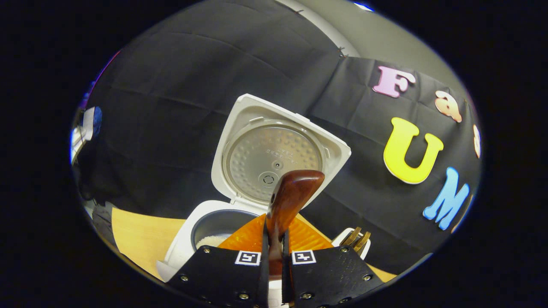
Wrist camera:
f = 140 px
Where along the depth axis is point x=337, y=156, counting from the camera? 243mm
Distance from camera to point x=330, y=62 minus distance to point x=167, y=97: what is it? 256mm
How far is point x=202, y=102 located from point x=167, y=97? 230mm
